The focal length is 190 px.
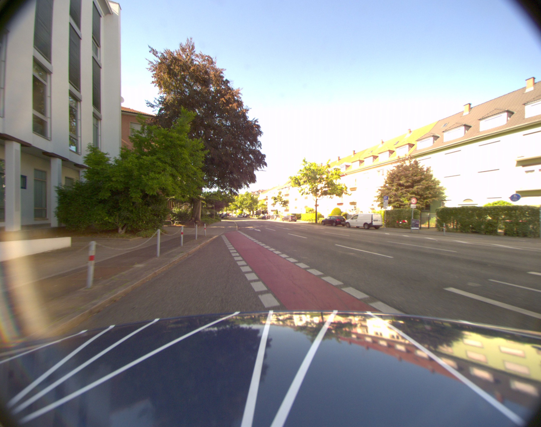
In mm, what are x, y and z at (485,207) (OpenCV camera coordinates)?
(21140, -846, 18793)

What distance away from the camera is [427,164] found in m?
26.4

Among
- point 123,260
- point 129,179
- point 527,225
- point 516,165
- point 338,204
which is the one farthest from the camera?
point 338,204

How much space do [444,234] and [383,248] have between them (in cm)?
1093

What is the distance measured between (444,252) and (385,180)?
877 inches

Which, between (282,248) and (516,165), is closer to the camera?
(282,248)

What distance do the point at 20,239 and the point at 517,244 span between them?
2477 centimetres

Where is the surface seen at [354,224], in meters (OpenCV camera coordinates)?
(9.87, 0.99, 22.61)

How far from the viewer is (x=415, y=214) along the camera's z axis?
20.7m

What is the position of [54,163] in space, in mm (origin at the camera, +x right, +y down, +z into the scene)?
(-10820, -2575, 9465)

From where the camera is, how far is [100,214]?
30.2 feet

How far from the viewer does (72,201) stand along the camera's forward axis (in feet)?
28.0

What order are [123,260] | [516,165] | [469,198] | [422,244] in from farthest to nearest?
1. [469,198]
2. [516,165]
3. [422,244]
4. [123,260]

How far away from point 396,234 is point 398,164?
612 inches

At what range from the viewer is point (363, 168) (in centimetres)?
3612

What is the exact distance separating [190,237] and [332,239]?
9.07 metres

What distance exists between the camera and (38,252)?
6.05 meters

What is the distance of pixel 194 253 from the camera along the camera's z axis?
8.08 m

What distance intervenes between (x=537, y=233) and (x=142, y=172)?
25388 millimetres

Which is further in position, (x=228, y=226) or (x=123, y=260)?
(x=228, y=226)

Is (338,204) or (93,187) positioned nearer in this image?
(93,187)

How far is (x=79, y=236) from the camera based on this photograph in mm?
9758

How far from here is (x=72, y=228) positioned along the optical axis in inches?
351
